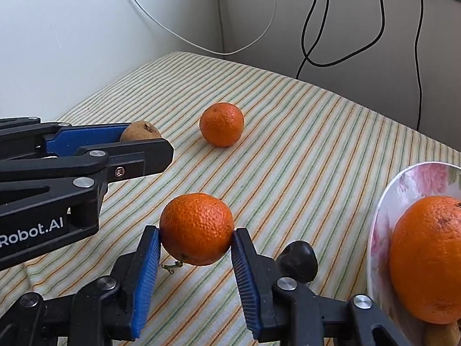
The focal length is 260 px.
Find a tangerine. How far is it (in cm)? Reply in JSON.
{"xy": [196, 228], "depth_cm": 10.9}
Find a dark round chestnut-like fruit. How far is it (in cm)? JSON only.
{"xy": [298, 262], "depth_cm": 12.6}
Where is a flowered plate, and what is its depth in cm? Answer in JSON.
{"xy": [381, 223], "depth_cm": 11.7}
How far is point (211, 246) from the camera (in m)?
0.108
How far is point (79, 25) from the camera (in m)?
0.281
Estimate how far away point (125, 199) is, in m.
0.197
